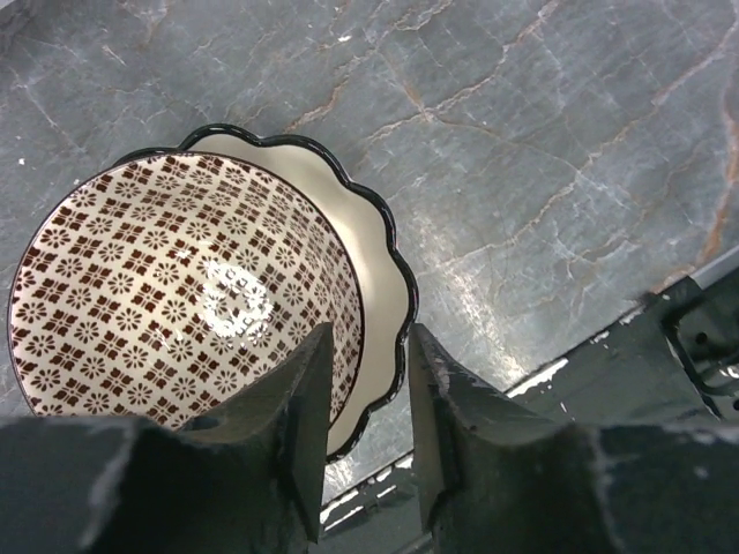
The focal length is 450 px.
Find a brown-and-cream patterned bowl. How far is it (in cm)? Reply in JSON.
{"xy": [173, 279], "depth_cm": 18.7}
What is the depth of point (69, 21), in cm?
20.4
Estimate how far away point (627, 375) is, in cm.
22.8
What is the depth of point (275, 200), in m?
0.156
